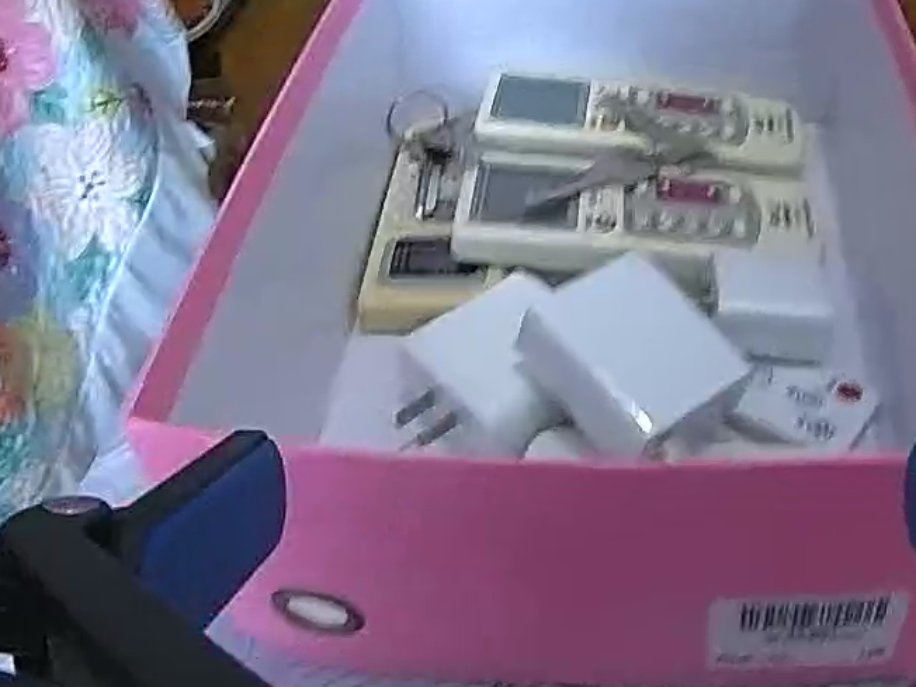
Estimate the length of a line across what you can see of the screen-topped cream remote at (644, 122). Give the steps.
Actual size ≈ 14.2 cm
Endpoints: (479, 108), (802, 137)
Apparent size = √((802 - 479)² + (137 - 108)²) = 324 px
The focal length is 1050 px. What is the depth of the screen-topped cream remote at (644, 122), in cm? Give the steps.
Depth = focal length · actual size / apparent size = 1050 · 14.2 / 324 = 46.0 cm
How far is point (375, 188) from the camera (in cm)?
41.8
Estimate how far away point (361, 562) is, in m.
0.233
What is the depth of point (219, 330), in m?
0.269
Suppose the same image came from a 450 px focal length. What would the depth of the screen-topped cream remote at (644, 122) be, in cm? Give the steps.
Depth = focal length · actual size / apparent size = 450 · 14.2 / 324 = 19.7 cm
